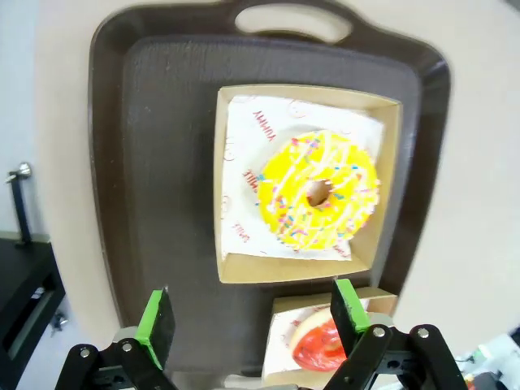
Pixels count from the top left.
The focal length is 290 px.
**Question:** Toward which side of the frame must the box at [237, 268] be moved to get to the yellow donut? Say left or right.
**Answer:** right

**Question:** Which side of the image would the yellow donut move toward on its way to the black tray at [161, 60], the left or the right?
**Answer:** left

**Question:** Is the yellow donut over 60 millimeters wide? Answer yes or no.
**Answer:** yes

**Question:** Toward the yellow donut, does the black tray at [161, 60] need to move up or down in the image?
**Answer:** down

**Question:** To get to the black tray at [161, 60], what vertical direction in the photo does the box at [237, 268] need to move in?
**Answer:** up

